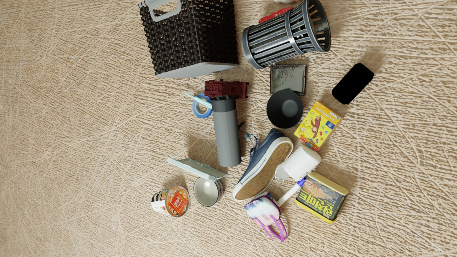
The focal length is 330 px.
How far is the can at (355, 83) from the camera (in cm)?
93.3
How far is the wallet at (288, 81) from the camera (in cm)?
105.6
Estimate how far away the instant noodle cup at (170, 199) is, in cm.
133.0
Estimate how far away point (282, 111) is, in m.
1.024
